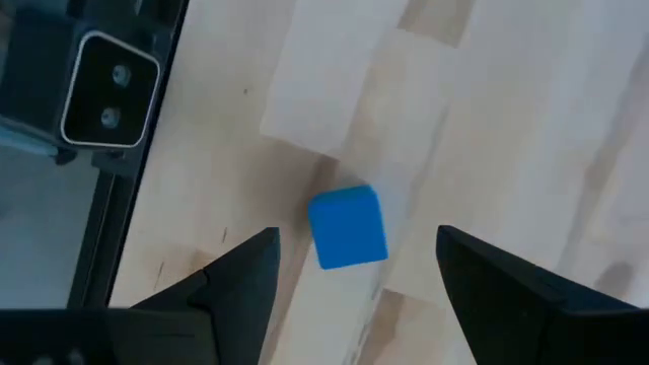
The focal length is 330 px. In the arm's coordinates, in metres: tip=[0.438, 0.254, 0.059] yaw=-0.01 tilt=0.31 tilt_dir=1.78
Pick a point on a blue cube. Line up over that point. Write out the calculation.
Blue cube: pixel (348, 227)
Where the gripper would land: (359, 221)
Error right in the picture ≈ -0.005 m
Error up in the picture ≈ -0.003 m
Picture right, in the arm's axes = (cos(yaw), sin(yaw)) = (cos(-0.01), sin(-0.01)) = (1.000, -0.010)
Picture up, in the arm's axes = (-sin(yaw), cos(yaw)) = (0.010, 1.000)
Move = error right × picture right + error up × picture up = -0.005 × (1.000, -0.010) + (-0.003) × (0.010, 1.000) = (-0.005, -0.003) m
Goal = tip + move = (0.438, 0.254) + (-0.005, -0.003) = (0.433, 0.251) m
Distance to move = √((-0.005)² + (-0.003)²) = 0.006 m
Already lined up (within 0.02 m)? 0.006 < 0.02, so yes
